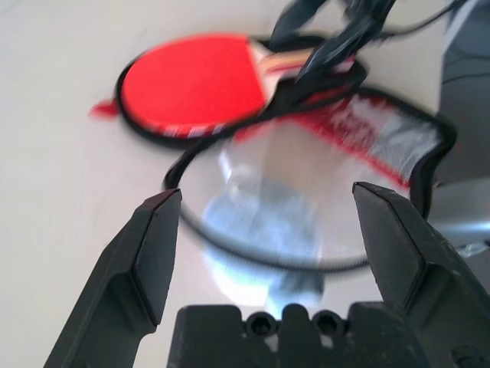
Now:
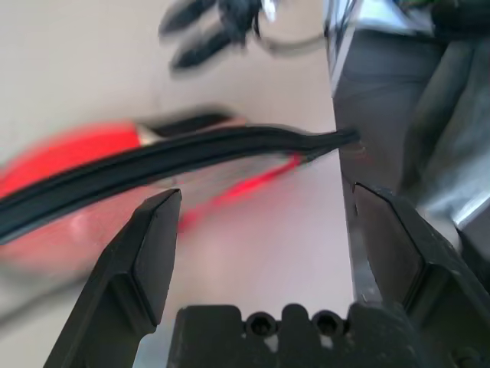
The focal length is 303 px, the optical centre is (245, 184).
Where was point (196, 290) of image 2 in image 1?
[284, 178]
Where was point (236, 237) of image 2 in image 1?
[327, 145]
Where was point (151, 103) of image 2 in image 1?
[261, 22]
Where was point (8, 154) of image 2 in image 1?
[140, 47]
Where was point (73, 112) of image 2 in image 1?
[193, 21]
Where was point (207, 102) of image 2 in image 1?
[314, 28]
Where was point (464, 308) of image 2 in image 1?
on the gripper
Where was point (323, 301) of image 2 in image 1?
hidden
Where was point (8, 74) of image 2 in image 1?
out of view
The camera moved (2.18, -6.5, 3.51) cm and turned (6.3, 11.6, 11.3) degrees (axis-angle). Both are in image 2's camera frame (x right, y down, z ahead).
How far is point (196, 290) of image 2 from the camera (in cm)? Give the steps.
Same point in image 1: (284, 178)
Lens distortion: small
Without the rotation = (284, 178) rotated by (-6.3, -11.6, -11.3) degrees = (224, 210)
Shift in y = 210 - 290 = -80 px
Pixels from centre = 210 - 184 = 26 px
Depth = (focal length * move down - pixels from centre * move ahead) / shift = (303 * (-6.5) - 26 * 3.51) / (-80) = (-1969.5 - 91.26) / (-80) = -2060.76 / (-80) = 25.8 cm
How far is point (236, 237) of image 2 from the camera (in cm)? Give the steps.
Same point in image 1: (327, 145)
Lens distortion: small
Without the rotation = (327, 145) rotated by (-6.3, -11.6, -11.3) degrees = (258, 170)
Shift in y = 170 - 237 = -67 px
Pixels from centre = 170 - 184 = -14 px
Depth = (focal length * move down - pixels from centre * move ahead) / shift = (303 * (-6.5) - (-14) * 3.51) / (-67) = (-1969.5 - (-49.14)) / (-67) = -1920.36 / (-67) = 28.7 cm
